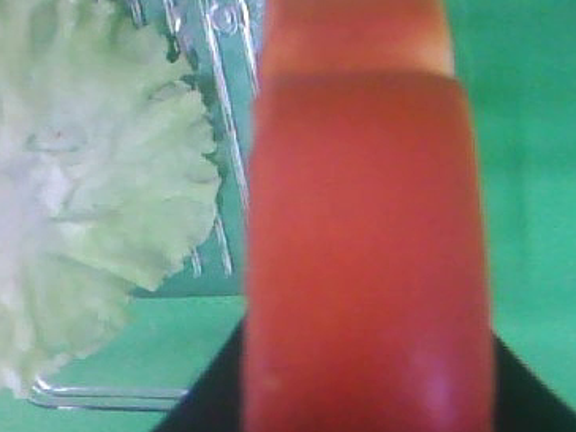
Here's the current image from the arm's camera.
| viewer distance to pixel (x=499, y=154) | 8.9 in. |
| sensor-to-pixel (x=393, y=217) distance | 2.4 in. |
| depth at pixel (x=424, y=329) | 2.4 in. |
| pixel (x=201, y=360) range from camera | 11.7 in. |
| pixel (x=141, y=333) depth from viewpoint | 11.7 in. |
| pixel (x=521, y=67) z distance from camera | 8.4 in. |
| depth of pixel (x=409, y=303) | 2.4 in. |
